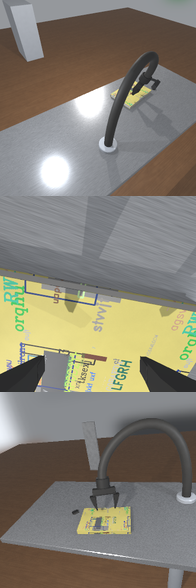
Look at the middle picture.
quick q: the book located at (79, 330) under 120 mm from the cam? No.
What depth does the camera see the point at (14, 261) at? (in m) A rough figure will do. That's 0.14 m.
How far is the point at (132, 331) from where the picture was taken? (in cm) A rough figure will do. About 15 cm from the camera.
